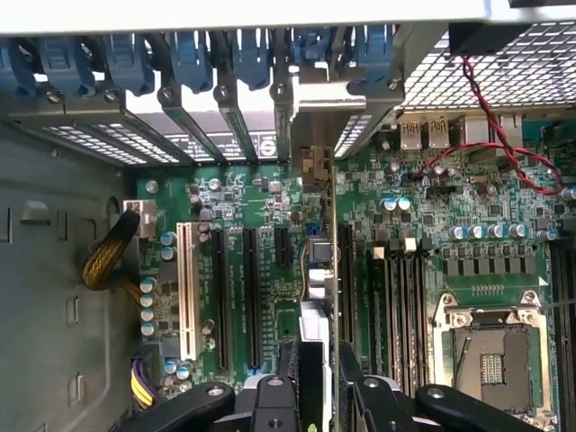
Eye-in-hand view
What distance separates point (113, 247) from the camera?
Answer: 16.9 cm.
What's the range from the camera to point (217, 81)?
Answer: 12.7 cm.
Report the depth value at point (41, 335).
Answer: 15.2 cm.
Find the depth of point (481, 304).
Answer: 23.6 cm.
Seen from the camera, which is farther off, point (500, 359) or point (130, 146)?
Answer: Point (500, 359).
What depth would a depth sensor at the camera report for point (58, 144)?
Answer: 16.6 cm.
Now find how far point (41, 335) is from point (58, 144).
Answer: 8.7 cm.
